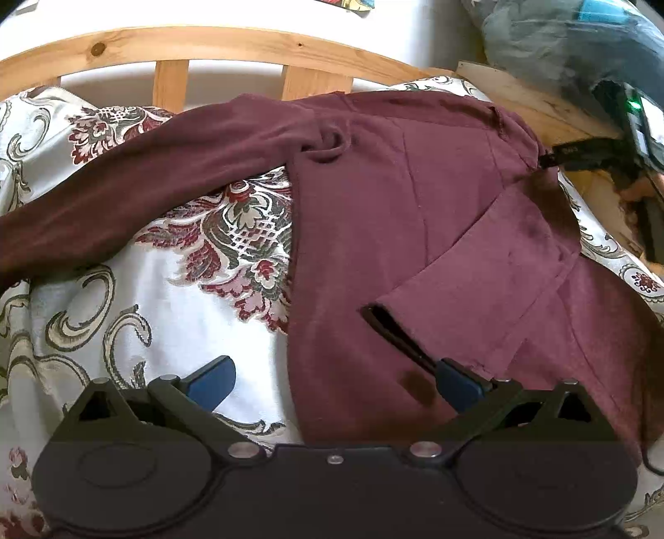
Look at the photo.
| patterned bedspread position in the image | (103, 299) |
